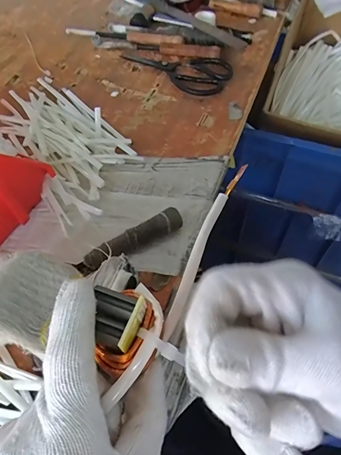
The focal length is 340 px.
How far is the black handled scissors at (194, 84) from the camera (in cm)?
65.8
